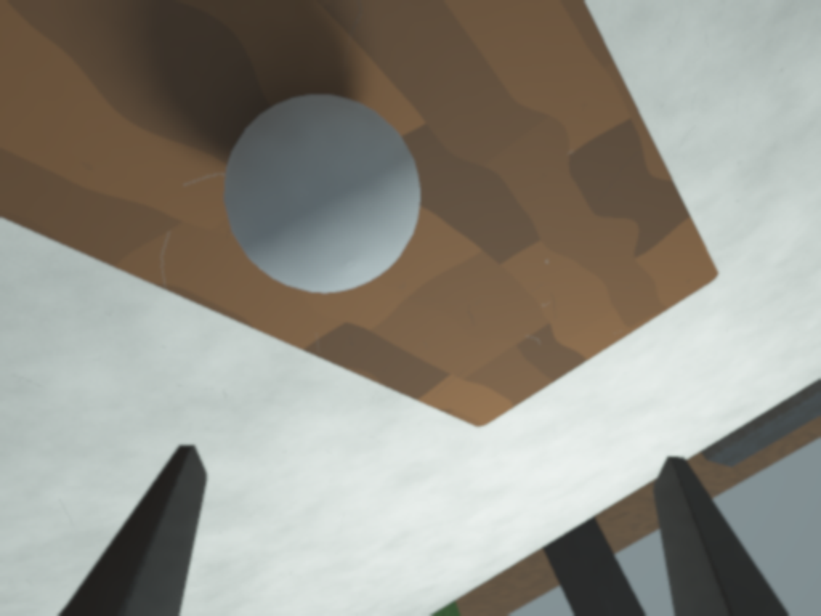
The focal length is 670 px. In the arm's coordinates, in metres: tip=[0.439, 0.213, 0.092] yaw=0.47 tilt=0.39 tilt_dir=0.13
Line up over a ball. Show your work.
Ball: pixel (321, 193)
Spot straight below the gripper: (246, 2)
Offset right in the image ≈ 0.005 m
Offset up in the image ≈ -0.030 m
Image right, in the arm's axes = (cos(yaw), sin(yaw)) = (cos(0.47), sin(0.47)) = (0.892, 0.453)
Image up, in the arm's axes = (-sin(yaw), cos(yaw)) = (-0.453, 0.892)
Move = offset right * image right + offset up * image up = 0.005 * (0.892, 0.453) + (-0.030) * (-0.453, 0.892) = (0.018, -0.024) m
Goal = tip + move = (0.439, 0.213) + (0.018, -0.024) = (0.457, 0.189) m
Length of the move = sqrt(0.018^2 + (-0.024)^2) = 0.030 m
Lined up before the move (within 0.02 m)? 0.030 >= 0.02, so no
